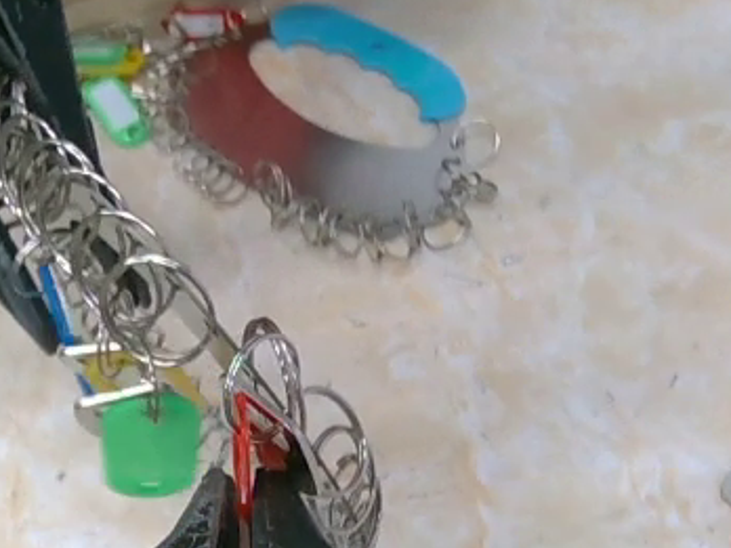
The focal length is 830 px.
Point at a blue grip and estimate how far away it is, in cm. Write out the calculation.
Location: (427, 78)
Edges: (279, 11), (465, 105)
Apparent span = √((465 − 279)² + (105 − 11)²) = 208 px
Real span ≈ 11.6 cm
Distance from the camera = focal length × real span / apparent span = 830 × 11.6 / 208 = 46.3 cm
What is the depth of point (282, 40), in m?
0.446
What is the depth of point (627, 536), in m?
0.341
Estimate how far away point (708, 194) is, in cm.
40.3
